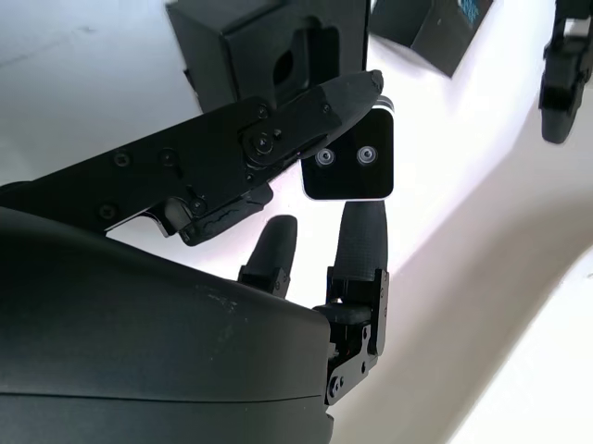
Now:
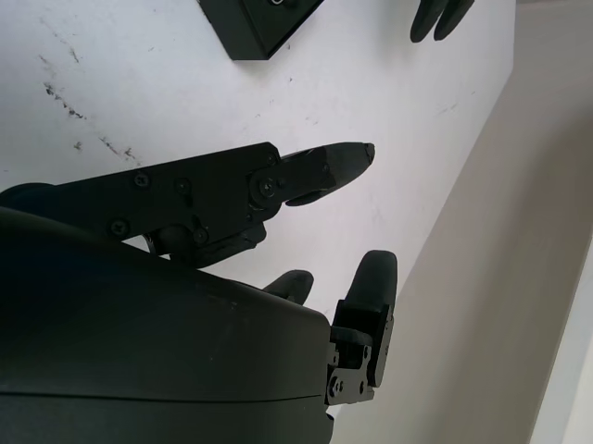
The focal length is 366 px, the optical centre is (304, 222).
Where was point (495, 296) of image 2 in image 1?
[423, 351]
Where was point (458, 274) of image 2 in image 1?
[397, 321]
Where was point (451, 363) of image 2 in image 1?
[364, 403]
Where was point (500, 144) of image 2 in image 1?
[477, 207]
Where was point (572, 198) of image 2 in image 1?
[521, 279]
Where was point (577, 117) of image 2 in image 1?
[552, 205]
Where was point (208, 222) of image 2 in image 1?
on the gripper
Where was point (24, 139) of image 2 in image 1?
out of view
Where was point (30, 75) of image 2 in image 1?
out of view
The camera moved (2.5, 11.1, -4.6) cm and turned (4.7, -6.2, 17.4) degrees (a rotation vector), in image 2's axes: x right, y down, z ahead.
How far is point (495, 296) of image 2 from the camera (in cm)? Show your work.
Same point in image 1: (423, 351)
Lens distortion: small
With the camera's turn undone = (423, 351) rotated by (-4.7, 6.2, -17.4) degrees = (514, 341)
Disparity in y = 341 - 296 = 45 px
Pixels from centre = 341 - 222 = 119 px
Depth = (focal length * move down - pixels from centre * move ahead) / disparity = (366 * 11.1 - 119 * (-4.6)) / 45 = (4062.6 - (-547.4)) / 45 = 4610 / 45 = 102.4 cm
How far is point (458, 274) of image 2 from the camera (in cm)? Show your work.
Same point in image 1: (397, 321)
Lens distortion: small
With the camera's turn undone = (397, 321) rotated by (-4.7, 6.2, -17.4) degrees = (475, 317)
Disparity in y = 317 - 274 = 43 px
Pixels from centre = 317 - 222 = 95 px
Depth = (focal length * move down - pixels from centre * move ahead) / disparity = (366 * 11.1 - 95 * (-4.6)) / 43 = (4062.6 - (-437)) / 43 = 4499.6 / 43 = 104.6 cm
